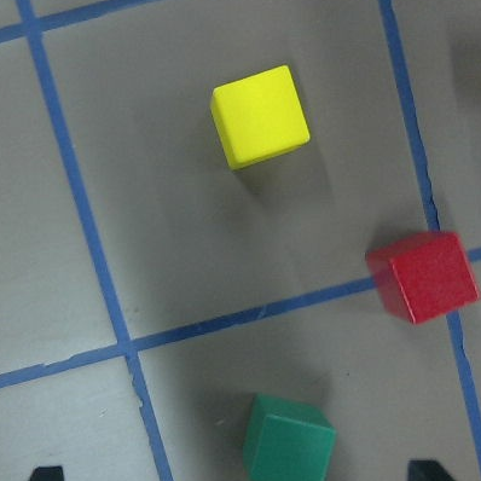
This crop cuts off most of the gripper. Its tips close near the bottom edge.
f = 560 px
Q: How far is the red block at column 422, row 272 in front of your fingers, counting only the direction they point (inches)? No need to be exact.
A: Roughly 8 inches.
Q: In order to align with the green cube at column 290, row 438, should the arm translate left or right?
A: Right.
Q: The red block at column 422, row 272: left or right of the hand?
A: Right.
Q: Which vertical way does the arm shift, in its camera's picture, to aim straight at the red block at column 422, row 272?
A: Up.
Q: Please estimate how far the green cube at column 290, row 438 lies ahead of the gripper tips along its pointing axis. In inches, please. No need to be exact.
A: Roughly 8 inches.
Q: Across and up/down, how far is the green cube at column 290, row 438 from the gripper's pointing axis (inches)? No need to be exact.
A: 2 inches right; 3 inches down.
